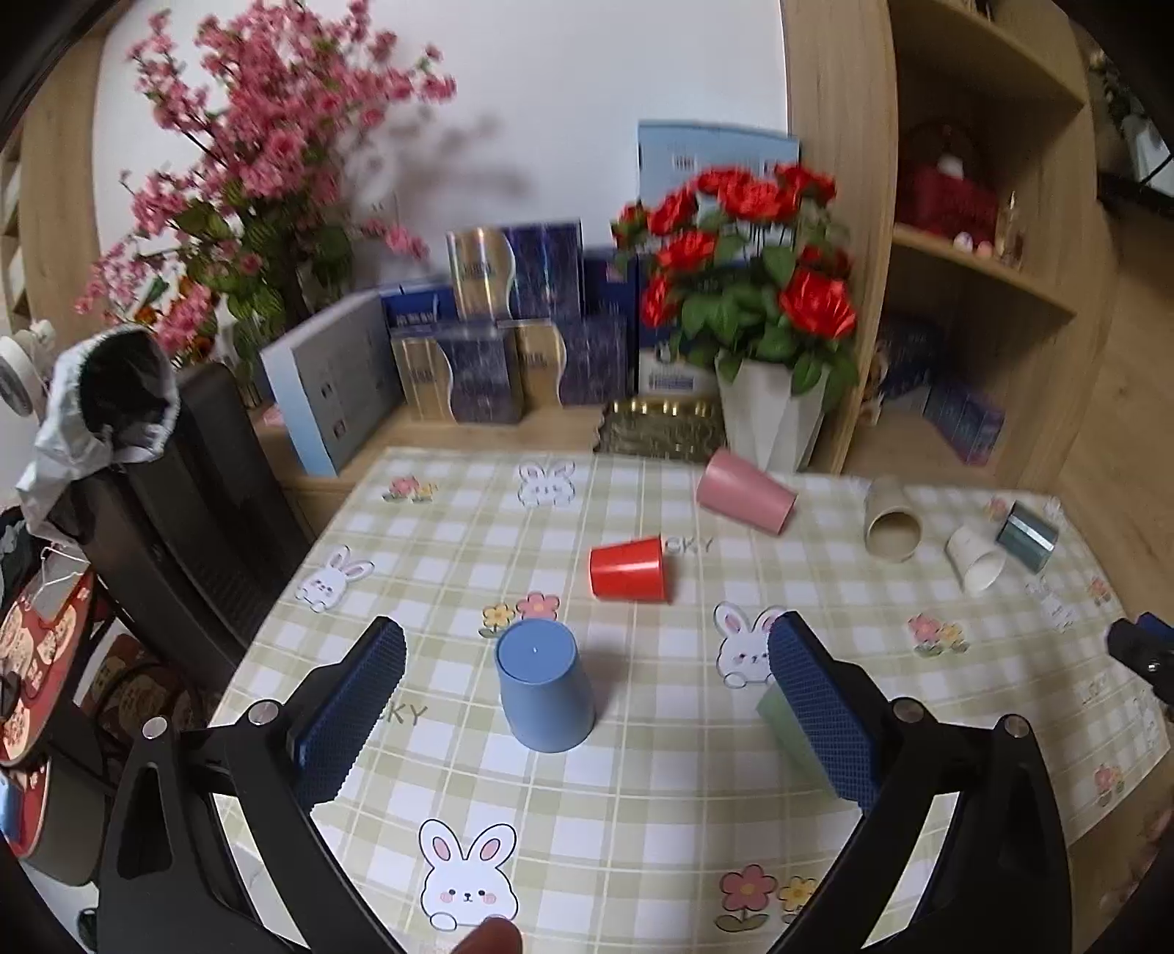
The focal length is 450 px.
Question: To make space for a caption beside the pink cup near (745,490), away from the blue cup near (545,685), should the image be padded on the left or right edge?
Answer: right

Question: If the frame were rotated by two half-turns, where would the pink cup near (745,490) sit relative to the blue cup near (545,685), left or right?
Answer: right

Question: If the red cup near (628,569) and the blue cup near (545,685) swapped places, would the red cup near (628,569) look bigger to the camera afterward?
Answer: yes

Question: If both were the same real size, which would look bigger in the photo: the red cup near (628,569) or the blue cup near (545,685)?
Answer: the blue cup

